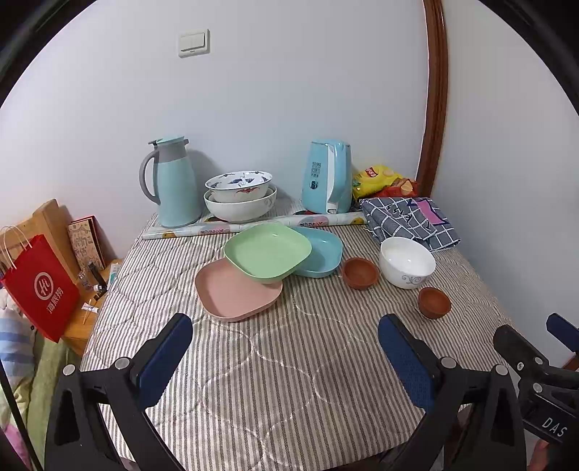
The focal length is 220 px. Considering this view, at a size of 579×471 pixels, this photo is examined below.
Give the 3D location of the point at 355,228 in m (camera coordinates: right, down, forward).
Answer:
(0.184, -0.062, 0.567)

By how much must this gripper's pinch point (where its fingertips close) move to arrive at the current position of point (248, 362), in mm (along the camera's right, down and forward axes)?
(-53, 121, 153)

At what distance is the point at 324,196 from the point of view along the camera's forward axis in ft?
1.864

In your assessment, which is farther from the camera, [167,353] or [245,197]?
[245,197]

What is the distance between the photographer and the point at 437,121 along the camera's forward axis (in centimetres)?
56.3

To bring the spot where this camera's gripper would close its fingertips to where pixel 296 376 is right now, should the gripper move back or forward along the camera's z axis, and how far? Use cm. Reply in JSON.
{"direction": "forward", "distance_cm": 14.0}

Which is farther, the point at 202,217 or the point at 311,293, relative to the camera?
the point at 202,217

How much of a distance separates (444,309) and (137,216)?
0.910 metres

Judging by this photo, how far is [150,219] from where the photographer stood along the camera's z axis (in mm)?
602

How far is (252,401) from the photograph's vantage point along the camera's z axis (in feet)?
0.785

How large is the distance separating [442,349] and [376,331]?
0.435ft

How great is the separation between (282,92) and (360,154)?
1.071 feet

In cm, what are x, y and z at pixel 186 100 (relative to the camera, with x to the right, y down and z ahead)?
(-28.5, -43.5, 48.3)

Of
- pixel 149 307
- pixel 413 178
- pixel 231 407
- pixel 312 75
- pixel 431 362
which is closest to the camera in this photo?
pixel 431 362

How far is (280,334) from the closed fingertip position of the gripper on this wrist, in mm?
213

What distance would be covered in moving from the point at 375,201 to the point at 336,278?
0.265 meters

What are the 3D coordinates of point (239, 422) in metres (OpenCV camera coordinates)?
(-0.059, 0.213, 0.214)

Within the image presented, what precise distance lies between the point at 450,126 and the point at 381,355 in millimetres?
778

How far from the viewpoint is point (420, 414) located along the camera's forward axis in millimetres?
206

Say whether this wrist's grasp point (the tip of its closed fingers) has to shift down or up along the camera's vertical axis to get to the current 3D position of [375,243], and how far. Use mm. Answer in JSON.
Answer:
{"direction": "up", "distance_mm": 55}

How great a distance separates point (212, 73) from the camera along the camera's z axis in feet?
1.483

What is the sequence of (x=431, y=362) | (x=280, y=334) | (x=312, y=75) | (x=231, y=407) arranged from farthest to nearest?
1. (x=312, y=75)
2. (x=280, y=334)
3. (x=231, y=407)
4. (x=431, y=362)

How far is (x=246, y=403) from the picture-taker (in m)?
0.236

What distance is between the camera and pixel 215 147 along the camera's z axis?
1.925 feet

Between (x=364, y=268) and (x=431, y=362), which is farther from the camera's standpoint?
(x=364, y=268)

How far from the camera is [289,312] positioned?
1.179 ft

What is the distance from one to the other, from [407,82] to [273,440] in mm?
976
